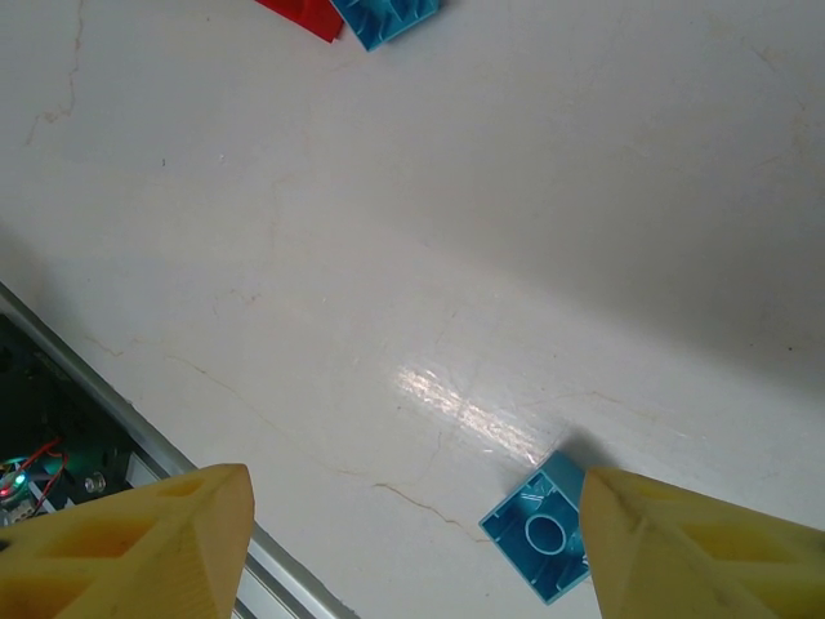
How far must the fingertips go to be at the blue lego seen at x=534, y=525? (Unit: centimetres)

Close to 8.4 cm.

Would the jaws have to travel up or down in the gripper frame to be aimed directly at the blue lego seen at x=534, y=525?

You'd move down.

